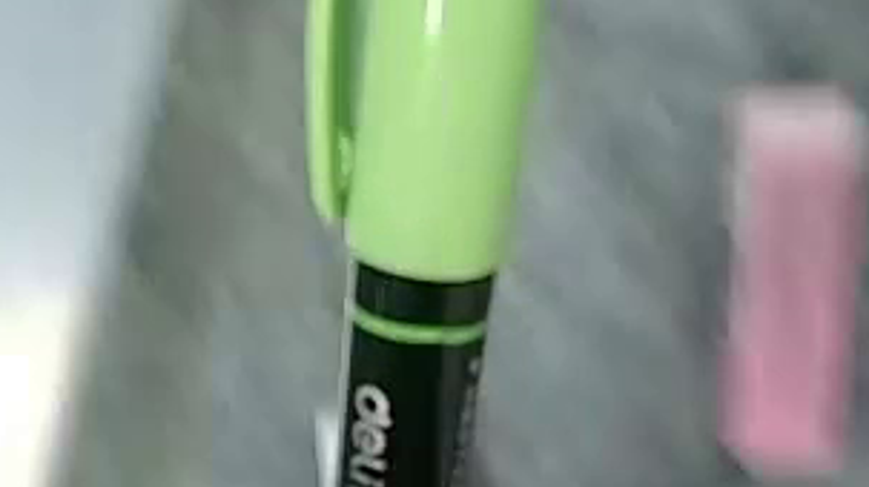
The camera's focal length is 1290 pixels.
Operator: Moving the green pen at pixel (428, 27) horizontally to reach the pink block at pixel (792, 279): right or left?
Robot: right
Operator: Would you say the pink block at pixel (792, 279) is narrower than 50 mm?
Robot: yes
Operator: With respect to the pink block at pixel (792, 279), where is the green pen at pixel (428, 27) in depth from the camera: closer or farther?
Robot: closer
